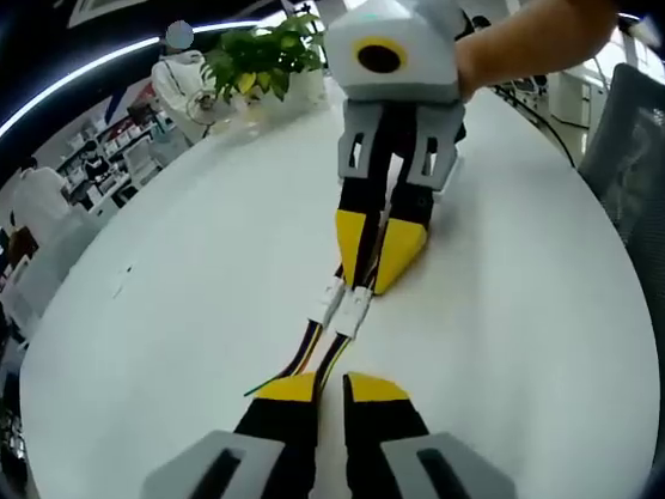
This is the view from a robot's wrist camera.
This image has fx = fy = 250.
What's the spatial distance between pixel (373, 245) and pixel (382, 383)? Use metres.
It's about 0.089 metres.
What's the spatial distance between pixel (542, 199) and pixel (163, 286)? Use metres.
It's about 0.393 metres.
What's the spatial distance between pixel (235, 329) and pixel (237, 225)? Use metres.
It's about 0.137 metres.
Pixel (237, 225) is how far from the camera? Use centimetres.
Its depth is about 26.7 centimetres.
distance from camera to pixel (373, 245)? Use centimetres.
Close to 16.1 centimetres.
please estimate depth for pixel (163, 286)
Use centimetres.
Roughly 23.1 centimetres from the viewpoint.
